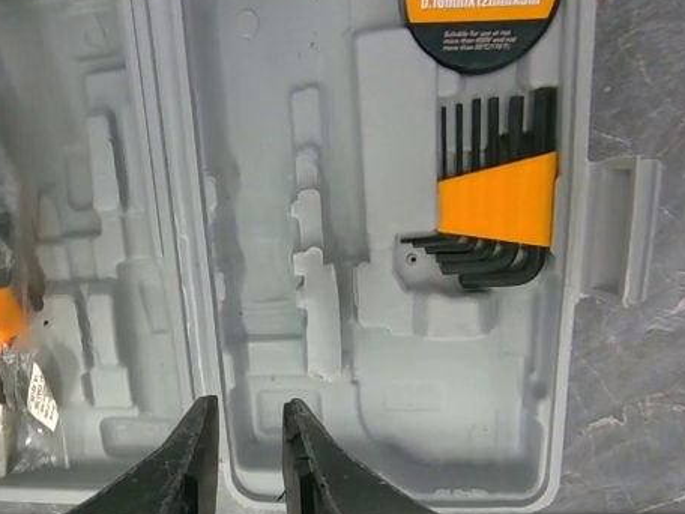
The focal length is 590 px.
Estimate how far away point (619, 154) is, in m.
0.192
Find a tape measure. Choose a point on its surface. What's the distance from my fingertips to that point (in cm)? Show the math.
Where the fingertips would meet: pixel (248, 413), depth ≈ 14.9 cm
Tape measure: pixel (475, 26), depth ≈ 17.9 cm
Forward = object depth - fingertip depth = 17.9 - 14.9 = 3.0 cm
Right of the fingertips ≈ 6.9 cm
Down from the fingertips ≈ -11.5 cm
Distance = sqrt(forward^2 + right^2 + down^2) = sqrt(3.0^2 + 6.9^2 + (-11.5)^2) = 13.7 cm
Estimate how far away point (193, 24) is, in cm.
20.3
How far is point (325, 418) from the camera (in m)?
0.238
